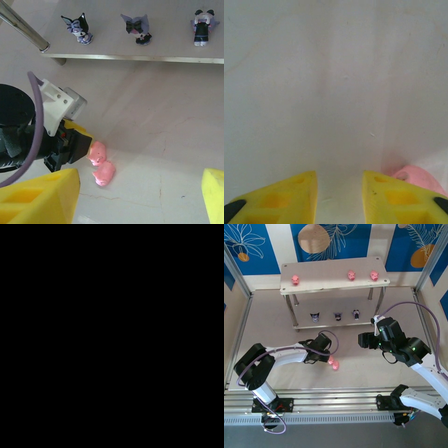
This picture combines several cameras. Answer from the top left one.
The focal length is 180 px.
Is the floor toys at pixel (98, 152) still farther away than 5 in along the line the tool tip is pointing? Yes.
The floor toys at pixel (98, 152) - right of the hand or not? No.
